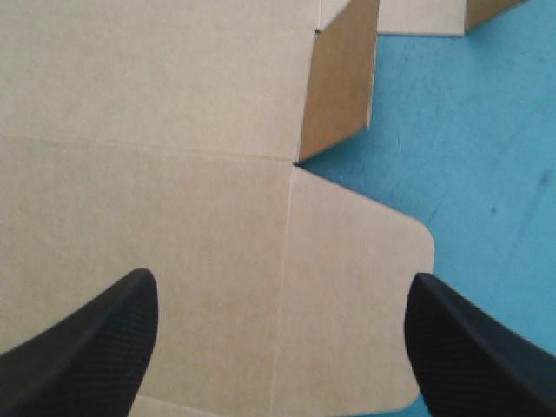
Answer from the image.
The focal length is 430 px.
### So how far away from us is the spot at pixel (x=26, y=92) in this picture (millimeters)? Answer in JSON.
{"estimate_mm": 359}

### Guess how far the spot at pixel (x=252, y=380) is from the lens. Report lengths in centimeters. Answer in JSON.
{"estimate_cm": 31}

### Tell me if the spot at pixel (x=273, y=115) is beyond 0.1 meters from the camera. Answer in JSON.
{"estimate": true}

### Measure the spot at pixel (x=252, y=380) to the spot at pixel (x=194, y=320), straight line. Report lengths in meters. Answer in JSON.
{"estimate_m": 0.06}

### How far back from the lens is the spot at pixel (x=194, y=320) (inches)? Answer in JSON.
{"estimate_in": 13}

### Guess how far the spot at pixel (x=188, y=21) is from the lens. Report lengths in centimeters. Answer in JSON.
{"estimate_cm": 34}

